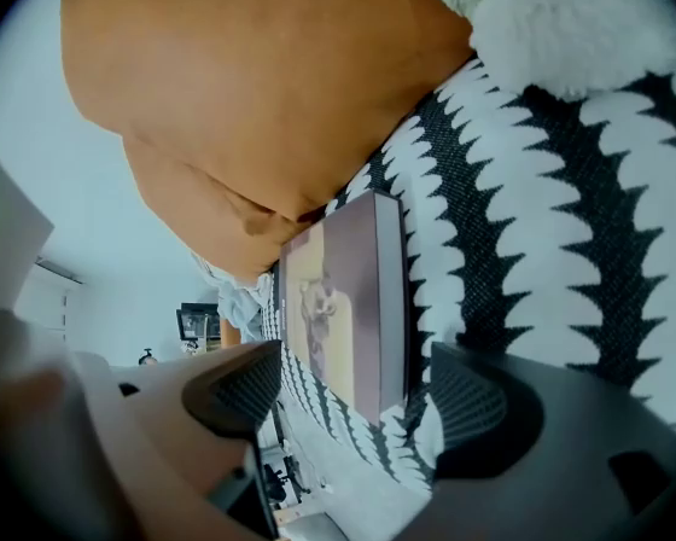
Operator: Tell me how far it is between the spot at pixel (226, 263) and the spot at pixel (231, 231).
Options: 0.570 m | 0.158 m | 0.300 m
Robot: 0.158 m
Operator: Tell me how far it is between the spot at pixel (268, 230) and the spot at pixel (188, 303).
Options: 1.824 m | 2.556 m | 3.581 m
Robot: 1.824 m
Operator: Tell me how far it is between the spot at pixel (239, 262) and the spot at pixel (190, 292).
Options: 3.987 m | 2.009 m | 1.012 m
Robot: 2.009 m
Operator: How far from the camera would you say the spot at pixel (268, 230) is?
Options: 0.302 m | 0.183 m
Robot: 0.302 m
Operator: What depth would a depth sensor at the camera report for the spot at pixel (190, 292)?
Options: 3.640 m | 1.794 m | 7.389 m
Robot: 1.794 m
Operator: Which object, the spot at pixel (239, 262) or the spot at pixel (231, 231), has more distance to the camera?
Options: the spot at pixel (239, 262) | the spot at pixel (231, 231)
Robot: the spot at pixel (239, 262)
